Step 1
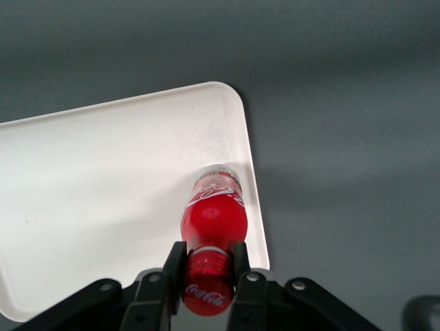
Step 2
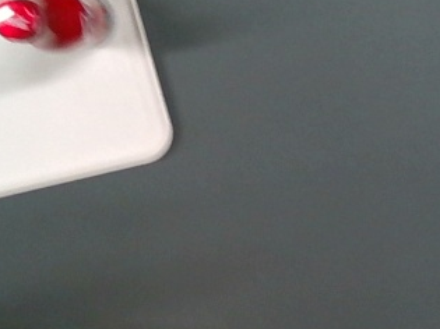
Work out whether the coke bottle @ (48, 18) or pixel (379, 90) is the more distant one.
pixel (379, 90)

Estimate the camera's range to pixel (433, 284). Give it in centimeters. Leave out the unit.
61

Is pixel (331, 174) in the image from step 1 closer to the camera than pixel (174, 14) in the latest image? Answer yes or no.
yes

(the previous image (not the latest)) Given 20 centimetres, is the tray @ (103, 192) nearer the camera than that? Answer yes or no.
no

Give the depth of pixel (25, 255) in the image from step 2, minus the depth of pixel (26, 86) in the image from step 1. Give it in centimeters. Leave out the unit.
29

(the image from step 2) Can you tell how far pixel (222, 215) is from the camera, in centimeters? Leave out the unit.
59

